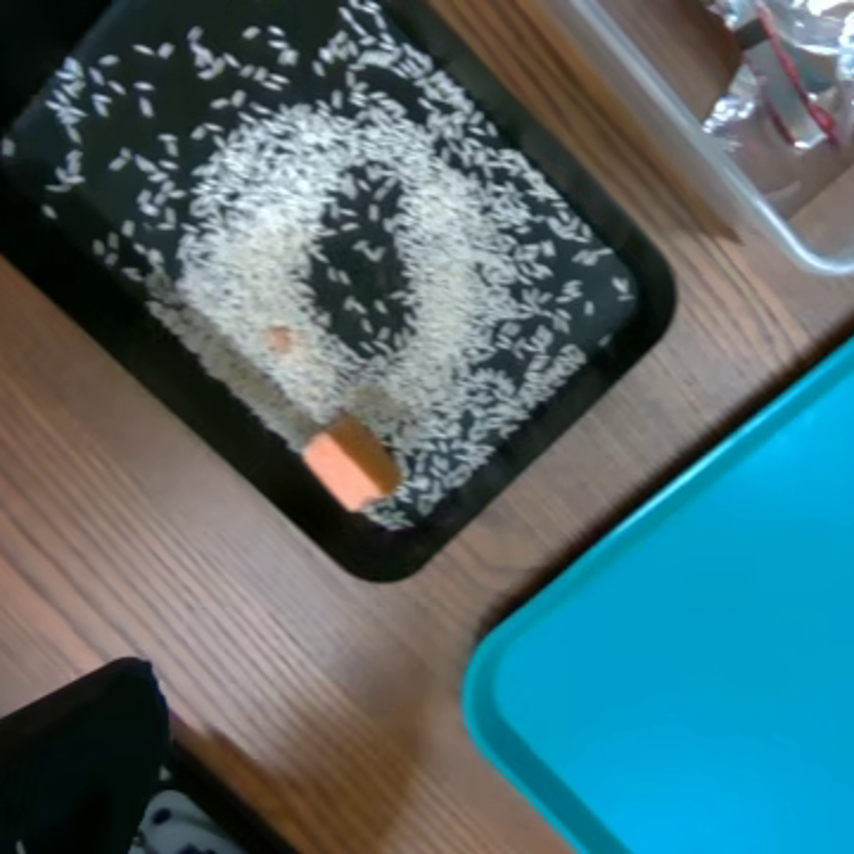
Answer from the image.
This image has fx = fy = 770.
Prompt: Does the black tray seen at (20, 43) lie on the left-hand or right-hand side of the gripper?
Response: Left.

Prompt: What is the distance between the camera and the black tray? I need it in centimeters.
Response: 30.3 centimetres.

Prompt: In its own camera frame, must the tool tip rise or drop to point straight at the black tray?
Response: Up.

